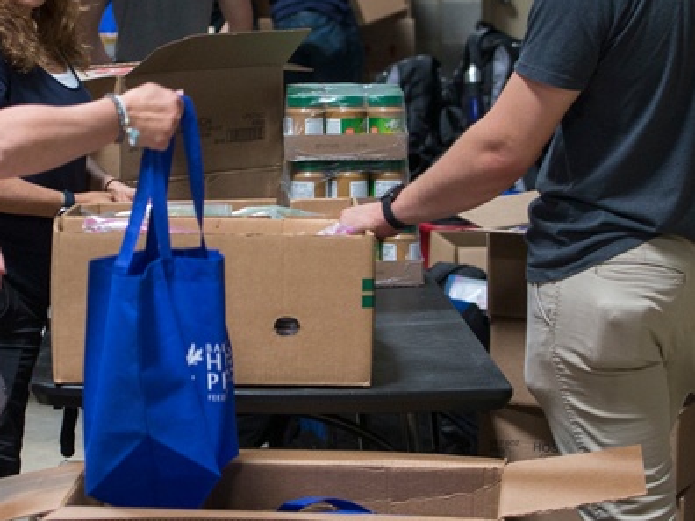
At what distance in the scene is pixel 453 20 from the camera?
8.26 meters

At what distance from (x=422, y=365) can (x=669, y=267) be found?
0.38 metres

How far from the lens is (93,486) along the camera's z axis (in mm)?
1910

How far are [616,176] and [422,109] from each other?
4.96 meters

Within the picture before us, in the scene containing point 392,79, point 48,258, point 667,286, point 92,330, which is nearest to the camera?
point 92,330

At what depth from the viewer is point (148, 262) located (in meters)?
1.90

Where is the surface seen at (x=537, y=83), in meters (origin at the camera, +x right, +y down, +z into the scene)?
(0.23, -0.22, 2.19)

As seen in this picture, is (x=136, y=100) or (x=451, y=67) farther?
(x=451, y=67)

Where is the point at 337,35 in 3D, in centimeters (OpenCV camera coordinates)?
(-4, -91, 715)

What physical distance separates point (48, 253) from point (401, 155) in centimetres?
73

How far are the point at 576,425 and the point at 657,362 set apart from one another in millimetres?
131

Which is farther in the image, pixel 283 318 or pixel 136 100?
pixel 283 318

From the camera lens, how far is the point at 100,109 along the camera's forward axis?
75.9 inches

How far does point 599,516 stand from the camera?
2.35 metres

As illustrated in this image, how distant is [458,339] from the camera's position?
2623 millimetres

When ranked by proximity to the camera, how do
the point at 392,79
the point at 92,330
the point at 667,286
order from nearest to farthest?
the point at 92,330, the point at 667,286, the point at 392,79

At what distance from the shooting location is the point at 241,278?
7.44ft

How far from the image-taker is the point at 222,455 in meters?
1.97

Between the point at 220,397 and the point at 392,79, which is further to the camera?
the point at 392,79

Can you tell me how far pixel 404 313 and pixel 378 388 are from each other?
1.71 ft

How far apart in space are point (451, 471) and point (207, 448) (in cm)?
33

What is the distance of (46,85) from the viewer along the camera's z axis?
2740mm

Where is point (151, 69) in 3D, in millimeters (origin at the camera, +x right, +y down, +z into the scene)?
(-312, -305, 2815)
